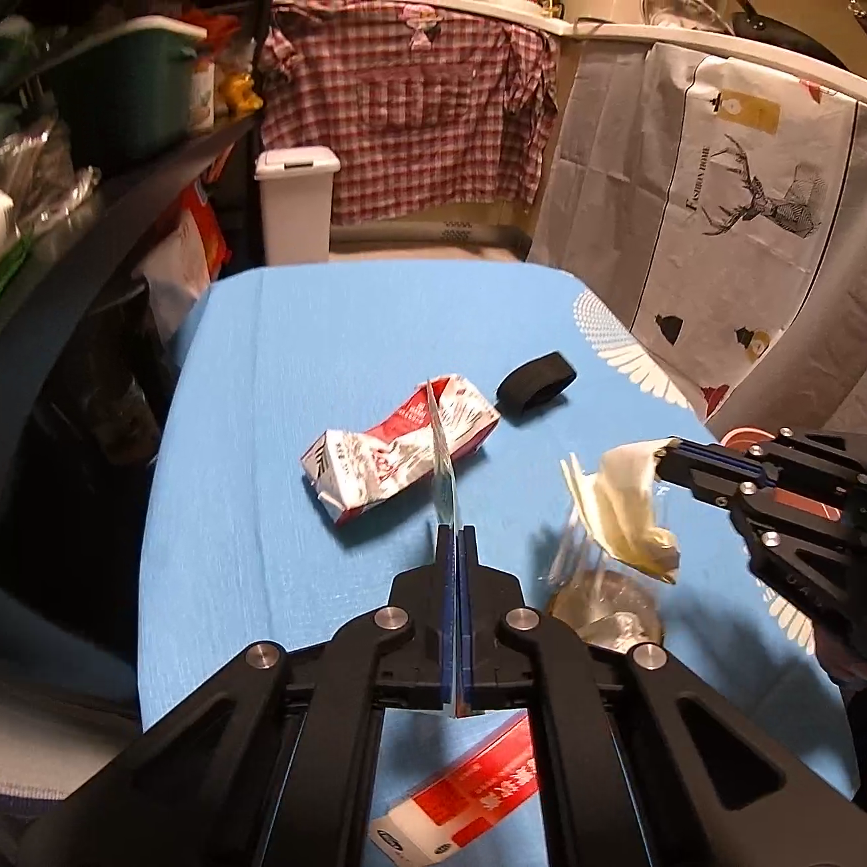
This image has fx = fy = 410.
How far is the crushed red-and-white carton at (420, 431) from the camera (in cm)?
25.1
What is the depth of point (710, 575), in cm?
24.6
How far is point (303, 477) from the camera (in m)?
0.246
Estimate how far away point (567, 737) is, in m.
0.047
